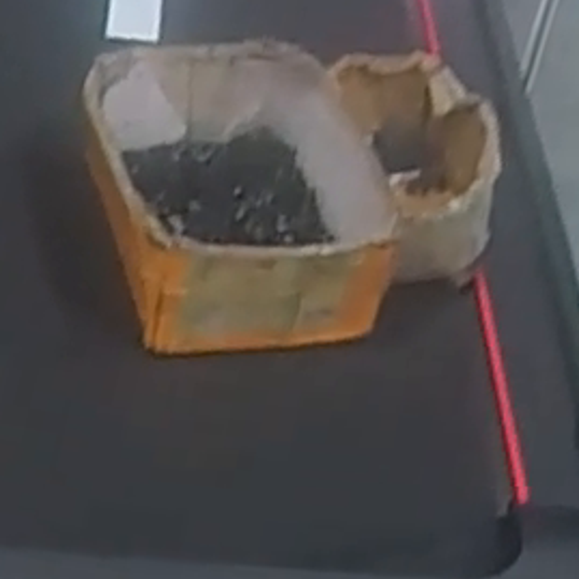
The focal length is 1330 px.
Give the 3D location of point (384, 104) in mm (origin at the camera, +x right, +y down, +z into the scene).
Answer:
(57, -113, 825)

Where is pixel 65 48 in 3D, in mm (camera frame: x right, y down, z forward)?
(-260, -280, 1543)

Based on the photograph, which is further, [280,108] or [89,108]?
[280,108]

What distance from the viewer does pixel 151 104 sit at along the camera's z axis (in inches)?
31.32

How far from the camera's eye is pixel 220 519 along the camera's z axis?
26.19 inches

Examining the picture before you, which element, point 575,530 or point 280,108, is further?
point 280,108

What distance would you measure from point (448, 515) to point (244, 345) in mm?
136

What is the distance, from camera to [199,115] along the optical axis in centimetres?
82.5

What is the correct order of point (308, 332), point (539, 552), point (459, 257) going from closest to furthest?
1. point (539, 552)
2. point (308, 332)
3. point (459, 257)

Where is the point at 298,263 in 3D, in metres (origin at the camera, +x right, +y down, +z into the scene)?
(0.004, -0.012, 0.648)

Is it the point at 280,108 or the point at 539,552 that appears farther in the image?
the point at 280,108

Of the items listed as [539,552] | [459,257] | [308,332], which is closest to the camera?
[539,552]

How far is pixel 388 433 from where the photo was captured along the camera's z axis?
0.68 m

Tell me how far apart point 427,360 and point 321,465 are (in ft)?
0.26

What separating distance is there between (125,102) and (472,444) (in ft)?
0.95

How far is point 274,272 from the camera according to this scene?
2.134 ft

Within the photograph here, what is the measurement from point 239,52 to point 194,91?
42 millimetres

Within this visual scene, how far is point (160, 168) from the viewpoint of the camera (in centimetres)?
81.2

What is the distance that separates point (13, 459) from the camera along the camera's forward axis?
2.134ft

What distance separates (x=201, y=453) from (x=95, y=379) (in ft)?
0.21

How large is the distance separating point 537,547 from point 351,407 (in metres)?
0.13

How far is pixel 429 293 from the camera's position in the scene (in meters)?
0.73

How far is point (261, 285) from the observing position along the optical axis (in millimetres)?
658
